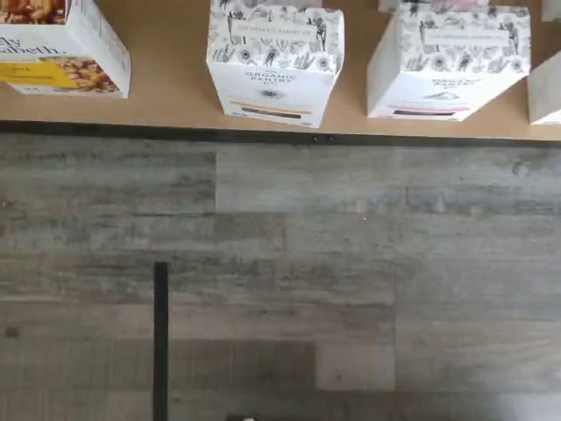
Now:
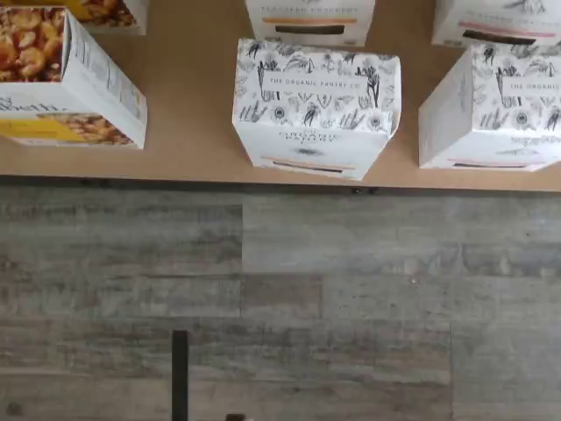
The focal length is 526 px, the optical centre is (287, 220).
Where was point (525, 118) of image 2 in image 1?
[442, 62]
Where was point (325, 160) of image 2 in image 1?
[285, 104]
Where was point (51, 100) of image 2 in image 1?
[53, 43]
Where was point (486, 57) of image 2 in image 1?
[411, 12]
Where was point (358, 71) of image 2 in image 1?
[309, 21]
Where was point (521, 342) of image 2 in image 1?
[454, 269]
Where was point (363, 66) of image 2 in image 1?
[313, 17]
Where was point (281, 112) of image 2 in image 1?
[247, 54]
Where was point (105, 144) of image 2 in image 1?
[94, 91]
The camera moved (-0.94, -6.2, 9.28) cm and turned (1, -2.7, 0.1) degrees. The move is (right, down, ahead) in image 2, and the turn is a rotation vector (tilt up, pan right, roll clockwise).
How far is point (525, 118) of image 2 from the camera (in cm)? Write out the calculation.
Match in image 1: (442, 62)
Lens distortion: small
Without the rotation = (442, 62) rotated by (-1, 2.7, -0.1) degrees = (468, 69)
Disparity in x = 468 - 525 = -57 px
Pixels from centre = 468 - 287 = 181 px
Depth = (focal length · move right - pixels from centre · move ahead) / disparity = (526 · (-0.94) - 181 · 9.28) / (-57) = (-494.44 - 1679.68) / (-57) = -2174.12 / (-57) = 38.1 cm
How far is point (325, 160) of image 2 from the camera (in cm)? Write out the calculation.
Match in image 1: (285, 104)
Lens distortion: small
Without the rotation = (285, 104) rotated by (-1, 2.7, -0.1) degrees = (310, 113)
Disparity in y = 113 - 160 = -47 px
Pixels from centre = 113 - 220 = -107 px
Depth = (focal length · move down - pixels from centre · move ahead) / disparity = (526 · (-6.2) - (-107) · 9.28) / (-47) = (-3261.2 - (-992.96)) / (-47) = -2268.24 / (-47) = 48.3 cm
